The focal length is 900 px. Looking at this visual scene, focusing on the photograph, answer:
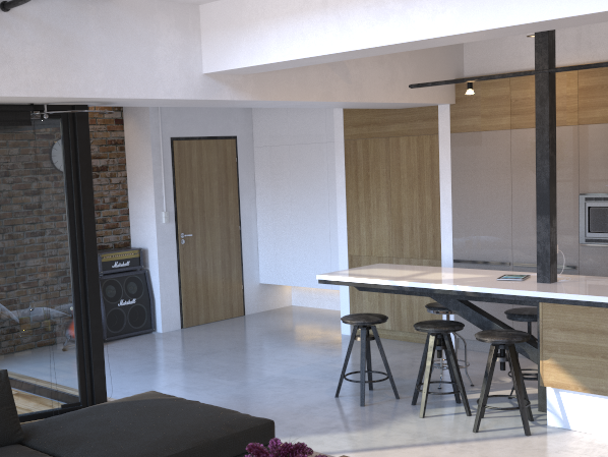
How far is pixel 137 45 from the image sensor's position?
561 cm

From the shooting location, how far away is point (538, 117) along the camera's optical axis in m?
6.22

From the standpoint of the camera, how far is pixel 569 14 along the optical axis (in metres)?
4.31

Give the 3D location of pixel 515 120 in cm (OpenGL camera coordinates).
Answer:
(180, 91, -789)

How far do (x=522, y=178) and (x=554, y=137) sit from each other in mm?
1676

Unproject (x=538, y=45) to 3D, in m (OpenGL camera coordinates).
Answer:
(1.55, 1.21, -6.18)

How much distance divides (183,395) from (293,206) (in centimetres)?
379

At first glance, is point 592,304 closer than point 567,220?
Yes

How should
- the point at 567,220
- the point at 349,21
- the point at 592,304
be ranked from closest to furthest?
the point at 349,21 < the point at 592,304 < the point at 567,220

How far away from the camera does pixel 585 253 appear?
7572 millimetres

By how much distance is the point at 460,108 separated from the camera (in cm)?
825

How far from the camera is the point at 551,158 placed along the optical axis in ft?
20.4

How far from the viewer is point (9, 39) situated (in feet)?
16.2

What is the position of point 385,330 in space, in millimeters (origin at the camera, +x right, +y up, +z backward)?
(813, -1018, -9063)

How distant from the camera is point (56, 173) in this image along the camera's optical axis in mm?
5864

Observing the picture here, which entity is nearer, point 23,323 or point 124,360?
point 23,323

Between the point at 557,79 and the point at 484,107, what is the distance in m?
0.70

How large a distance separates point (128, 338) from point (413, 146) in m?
3.62

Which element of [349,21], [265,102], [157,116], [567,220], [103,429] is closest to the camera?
[103,429]

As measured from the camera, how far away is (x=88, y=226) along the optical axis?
19.5 feet

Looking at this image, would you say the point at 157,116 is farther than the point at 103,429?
Yes

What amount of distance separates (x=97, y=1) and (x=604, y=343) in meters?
3.72

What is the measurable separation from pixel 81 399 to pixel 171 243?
399 cm
